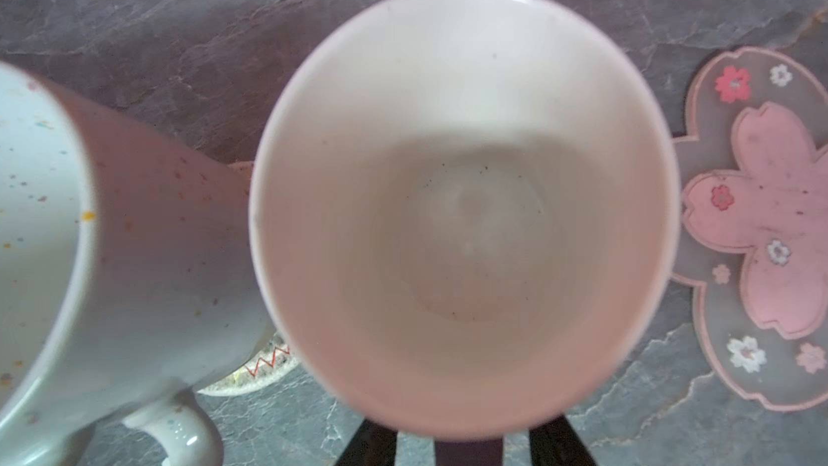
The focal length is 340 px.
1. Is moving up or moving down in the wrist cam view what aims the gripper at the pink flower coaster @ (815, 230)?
up
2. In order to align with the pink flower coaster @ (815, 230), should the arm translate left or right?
right
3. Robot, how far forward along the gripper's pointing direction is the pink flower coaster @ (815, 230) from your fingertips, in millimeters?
70 millimeters
